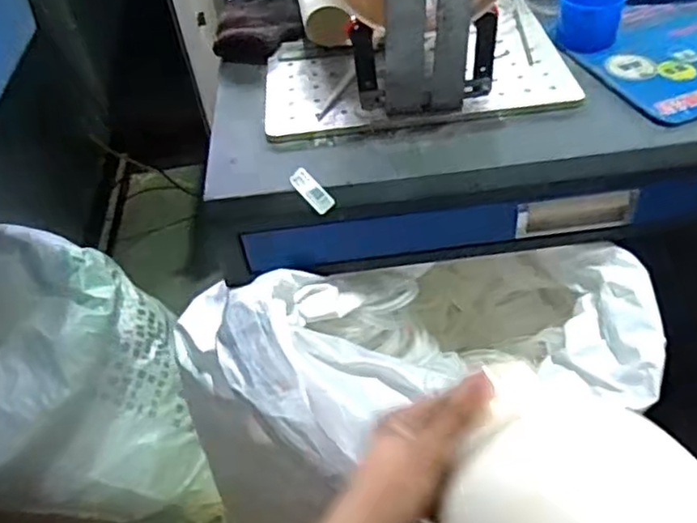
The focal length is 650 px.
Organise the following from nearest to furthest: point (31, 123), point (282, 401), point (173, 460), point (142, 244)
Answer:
point (282, 401), point (173, 460), point (31, 123), point (142, 244)

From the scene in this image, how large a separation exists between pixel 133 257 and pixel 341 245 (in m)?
1.042

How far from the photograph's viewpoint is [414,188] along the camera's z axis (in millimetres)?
546

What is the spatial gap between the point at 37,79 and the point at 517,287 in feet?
3.370

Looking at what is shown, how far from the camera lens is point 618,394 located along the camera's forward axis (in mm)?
532

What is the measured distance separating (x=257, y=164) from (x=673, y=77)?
15.66 inches

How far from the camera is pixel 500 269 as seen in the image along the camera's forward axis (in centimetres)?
66.3

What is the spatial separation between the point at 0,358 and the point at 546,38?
77.3cm

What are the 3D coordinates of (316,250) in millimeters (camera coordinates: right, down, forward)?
(-29, -10, 587)

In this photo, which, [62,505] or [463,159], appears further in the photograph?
[62,505]

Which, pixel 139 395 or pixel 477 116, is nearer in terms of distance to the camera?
pixel 477 116

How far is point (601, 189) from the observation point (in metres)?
0.563

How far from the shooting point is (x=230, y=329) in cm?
50.7

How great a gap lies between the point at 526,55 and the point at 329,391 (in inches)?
15.14

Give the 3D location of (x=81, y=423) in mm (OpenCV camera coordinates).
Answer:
(-369, 222, 920)

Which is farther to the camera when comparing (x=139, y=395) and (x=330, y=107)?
(x=139, y=395)

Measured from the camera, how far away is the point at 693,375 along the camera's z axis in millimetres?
948

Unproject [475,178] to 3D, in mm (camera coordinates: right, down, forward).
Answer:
(110, -72, 555)

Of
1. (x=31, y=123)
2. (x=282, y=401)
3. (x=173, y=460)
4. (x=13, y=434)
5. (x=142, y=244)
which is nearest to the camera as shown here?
(x=282, y=401)

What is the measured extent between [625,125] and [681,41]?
158mm

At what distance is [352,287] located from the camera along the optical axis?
2.002 ft

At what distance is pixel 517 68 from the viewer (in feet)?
2.019

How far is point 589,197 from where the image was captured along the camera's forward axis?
56.6cm
